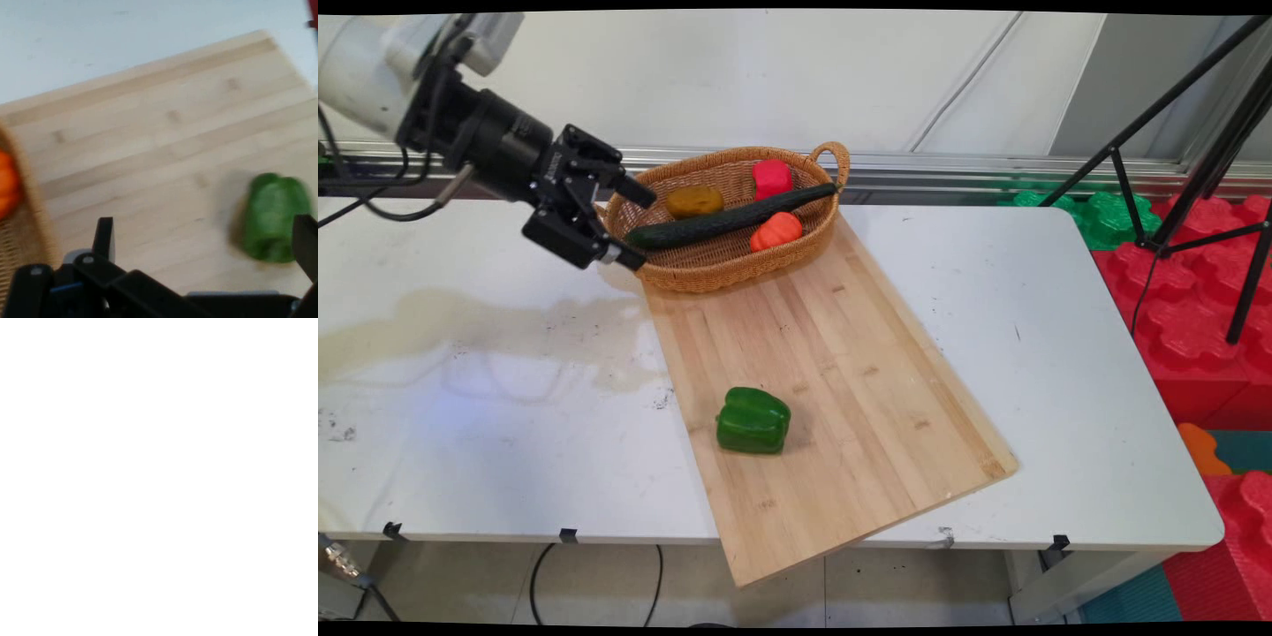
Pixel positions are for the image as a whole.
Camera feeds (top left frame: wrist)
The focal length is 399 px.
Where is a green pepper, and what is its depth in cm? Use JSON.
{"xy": [273, 215], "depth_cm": 39.1}
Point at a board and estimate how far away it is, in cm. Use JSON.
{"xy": [166, 146], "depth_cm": 50.6}
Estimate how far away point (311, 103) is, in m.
0.528
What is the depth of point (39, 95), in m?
0.565
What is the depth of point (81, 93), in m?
0.563
